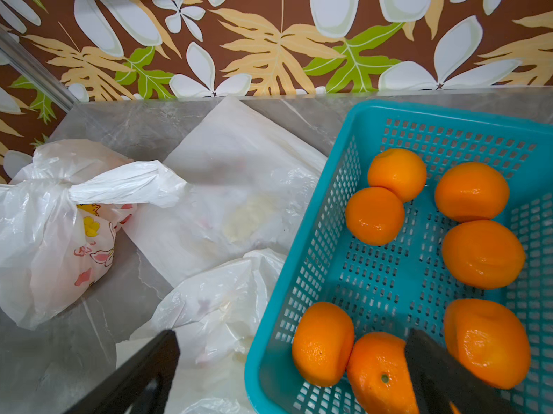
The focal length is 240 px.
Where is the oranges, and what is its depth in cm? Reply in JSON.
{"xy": [482, 253], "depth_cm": 25.8}
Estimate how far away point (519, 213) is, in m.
0.298
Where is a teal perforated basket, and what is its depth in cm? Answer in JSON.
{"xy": [465, 116], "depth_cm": 28.0}
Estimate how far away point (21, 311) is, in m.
0.329
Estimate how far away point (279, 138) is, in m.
0.428
